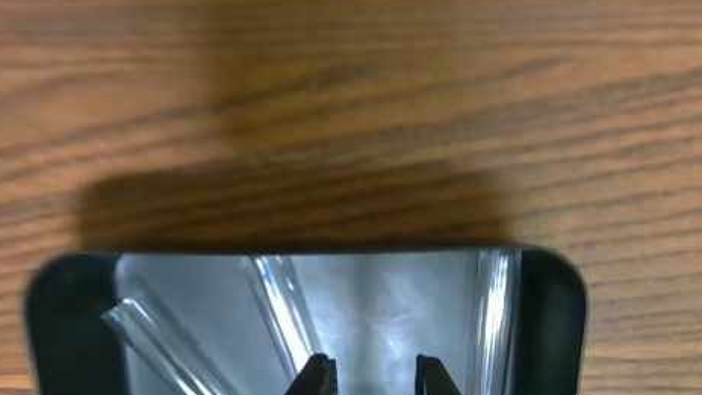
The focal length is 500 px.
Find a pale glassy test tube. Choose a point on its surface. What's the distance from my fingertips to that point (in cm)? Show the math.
Where the fingertips would meet: pixel (377, 387), depth ~ 9.9 cm
Pale glassy test tube: pixel (144, 326), depth ~ 20.4 cm
Forward = object depth - fingertip depth = 20.4 - 9.9 = 10.5 cm
Right of the fingertips ~ -9.6 cm
Down from the fingertips ~ 0.7 cm
Distance = sqrt(forward**2 + right**2 + down**2) = sqrt(10.5**2 + (-9.6)**2 + 0.7**2) = 14.2 cm
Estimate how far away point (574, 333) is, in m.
0.172
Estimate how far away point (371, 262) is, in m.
0.202
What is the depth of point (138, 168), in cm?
19.2
